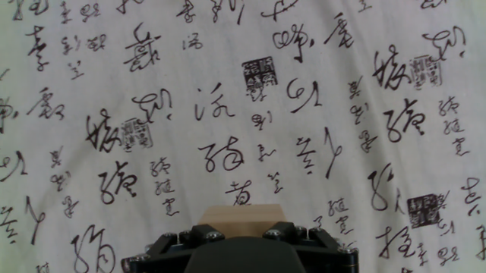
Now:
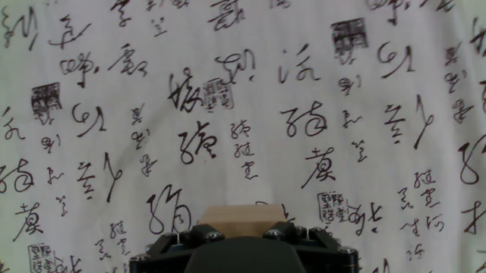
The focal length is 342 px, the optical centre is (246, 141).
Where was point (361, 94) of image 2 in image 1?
[273, 129]
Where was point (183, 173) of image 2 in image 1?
[104, 213]
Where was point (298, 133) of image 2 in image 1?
[216, 168]
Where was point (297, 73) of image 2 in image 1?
[212, 111]
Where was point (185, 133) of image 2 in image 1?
[105, 173]
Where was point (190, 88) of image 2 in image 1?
[108, 128]
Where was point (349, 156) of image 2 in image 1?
[266, 188]
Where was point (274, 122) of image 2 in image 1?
[193, 158]
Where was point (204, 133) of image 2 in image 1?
[123, 173]
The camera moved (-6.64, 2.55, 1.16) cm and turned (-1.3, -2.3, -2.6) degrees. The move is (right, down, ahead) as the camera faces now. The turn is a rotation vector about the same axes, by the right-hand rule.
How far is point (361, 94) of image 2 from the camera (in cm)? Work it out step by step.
Match in image 1: (273, 129)
Lens distortion: small
Corrected for the turn = (273, 129) rotated by (1.3, 2.3, 2.6) degrees = (288, 123)
Parallax in x = 288 - 361 = -73 px
Pixels from centre = 288 - 246 = 42 px
Depth = (focal length * move right - pixels from centre * move ahead) / parallax = (342 * (-6.64) - 42 * 1.16) / (-73) = (-2270.88 - 48.72) / (-73) = -2319.6 / (-73) = 31.8 cm
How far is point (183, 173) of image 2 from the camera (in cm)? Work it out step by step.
Match in image 1: (104, 213)
Lens distortion: small
Corrected for the turn = (104, 213) rotated by (1.3, 2.3, 2.6) degrees = (118, 198)
Parallax in x = 118 - 183 = -65 px
Pixels from centre = 118 - 246 = -128 px
Depth = (focal length * move right - pixels from centre * move ahead) / parallax = (342 * (-6.64) - (-128) * 1.16) / (-65) = (-2270.88 - (-148.48)) / (-65) = -2122.4 / (-65) = 32.7 cm
